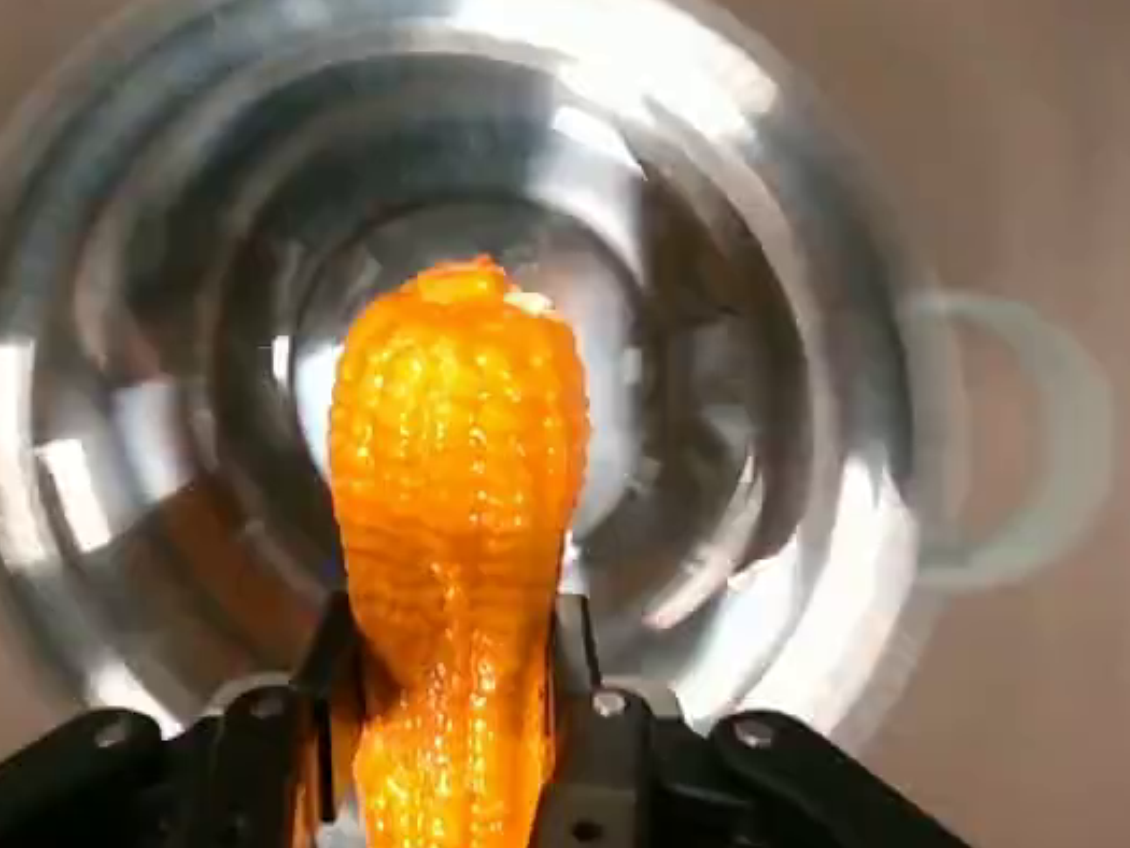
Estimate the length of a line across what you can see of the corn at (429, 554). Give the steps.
Physical size ≈ 3.6 cm
Opposite edges: (341, 554), (562, 554)
Size in pixels = 562 - 341 = 221 px
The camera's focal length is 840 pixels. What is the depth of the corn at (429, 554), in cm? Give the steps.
Depth = focal length * physical size / size in pixels = 840 * 3.6 / 221 = 13.7 cm
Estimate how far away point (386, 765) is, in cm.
13.6
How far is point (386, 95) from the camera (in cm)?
26.7
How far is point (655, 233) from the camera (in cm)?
26.9
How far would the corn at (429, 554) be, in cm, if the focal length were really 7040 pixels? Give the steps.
Depth = focal length * physical size / size in pixels = 7040 * 3.6 / 221 = 114.7 cm
